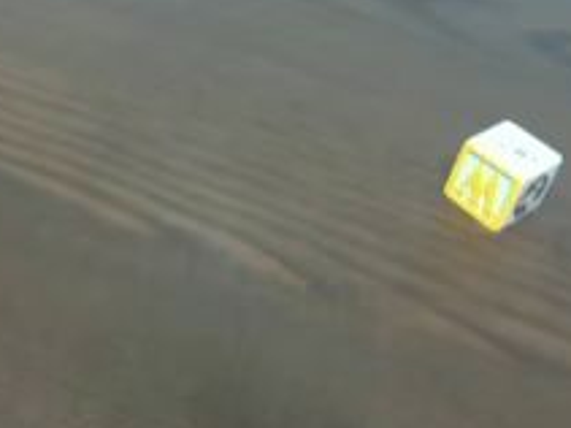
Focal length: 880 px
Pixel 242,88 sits sixteen inches from the camera.
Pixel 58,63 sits sixteen inches from the camera.
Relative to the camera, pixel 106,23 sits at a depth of seventeen inches.
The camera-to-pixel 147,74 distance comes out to sixteen inches.
